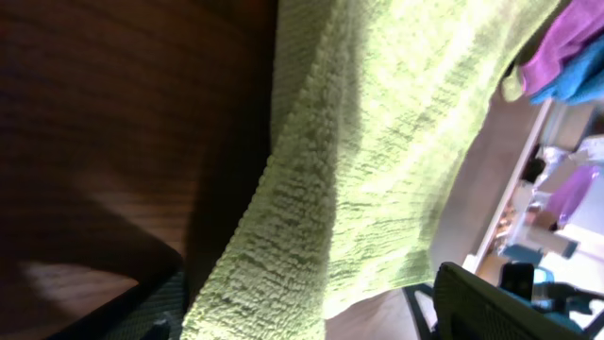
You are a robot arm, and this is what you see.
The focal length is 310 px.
To push the purple cloth at (578, 25) off the nearer of the photo's left and right edges, which side of it do I poke, right or left?
Answer: left
If the robot turns its camera a little to the right, does the blue cloth at (576, 88) move toward the middle of the view?
Answer: yes
Suppose two grippers wait at opposite side edges of the image. Which one, right or left, has the shorter reach to the purple cloth at (578, 25)?
Answer: right
